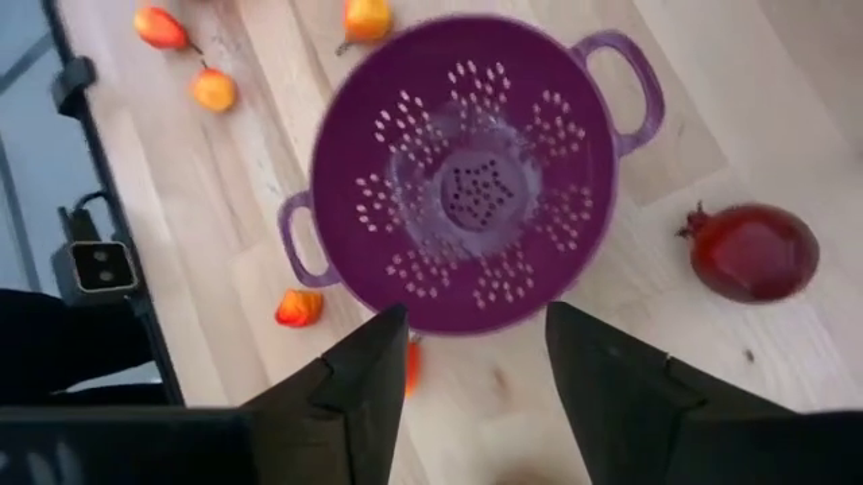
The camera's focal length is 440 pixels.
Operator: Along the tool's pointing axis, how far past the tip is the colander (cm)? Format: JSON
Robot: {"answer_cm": 16.6}
